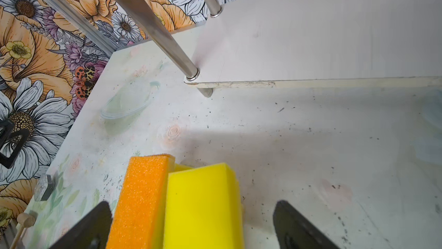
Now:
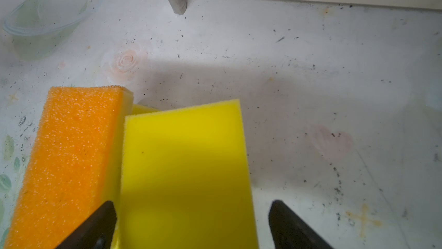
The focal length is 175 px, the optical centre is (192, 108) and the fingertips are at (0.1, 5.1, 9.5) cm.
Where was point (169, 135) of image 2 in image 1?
[190, 183]
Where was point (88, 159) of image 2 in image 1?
[148, 199]
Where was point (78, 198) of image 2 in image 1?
[143, 224]
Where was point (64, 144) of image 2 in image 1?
[136, 190]
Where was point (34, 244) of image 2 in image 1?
out of view
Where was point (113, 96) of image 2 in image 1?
[163, 161]
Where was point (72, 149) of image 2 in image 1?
[140, 193]
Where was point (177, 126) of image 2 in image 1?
[194, 177]
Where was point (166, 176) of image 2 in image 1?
[188, 206]
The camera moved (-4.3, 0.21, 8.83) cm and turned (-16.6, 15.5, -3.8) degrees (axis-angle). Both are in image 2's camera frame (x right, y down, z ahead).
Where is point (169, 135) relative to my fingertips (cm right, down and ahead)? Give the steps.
Match in image 1: (190, 183)
Lens distortion: small
Without the rotation = (190, 183) rotated by (16.6, -15.5, 3.8) degrees = (140, 128)
Shift in x = 140 − 169 = -29 px
Pixels from centre = 140 − 192 = -52 px
Depth = (focal length × move right − pixels from centre × move ahead) / shift = (175 × (-4.3) − (-52) × 8.83) / (-29) = (-752.5 − (-459.16)) / (-29) = -293.34 / (-29) = 10.1 cm
Right of the camera = (x − centre x) × depth / focal length = (169 − 192) × 10.1 / 175 = -1.3 cm
Down from the camera = (y − centre y) × depth / focal length = (135 − 108) × 10.1 / 175 = 1.6 cm
Offset = (right, down, depth) − fingertips = (-1.3, 1.6, 10.1) − (0.1, 5.1, 9.5) = (-1.4, -3.5, 0.6) cm
Between the fingers? no
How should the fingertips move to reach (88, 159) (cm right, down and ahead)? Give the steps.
Match in image 1: (148, 199)
Lens distortion: small, but non-square pixels can throw off triangulation
Depth by eye ≈ 12.4 cm
Right of the camera ≈ -7.4 cm
Down from the camera ≈ 3.4 cm
Offset = (right, down, depth) − fingertips = (-7.4, 3.4, 12.4) − (0.1, 5.1, 9.5) = (-7.5, -1.7, 2.9) cm
Between the fingers? no
